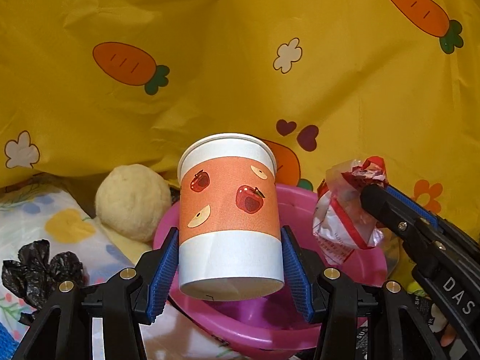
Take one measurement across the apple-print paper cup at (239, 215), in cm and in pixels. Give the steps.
True size: about 5.1 cm
Endpoints: (179, 220), (278, 213)
Size in pixels = sqrt((278 - 179)^2 + (220 - 213)^2) = 99 px
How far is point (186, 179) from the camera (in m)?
0.122
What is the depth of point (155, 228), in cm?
34.8
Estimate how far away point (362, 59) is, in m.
0.269
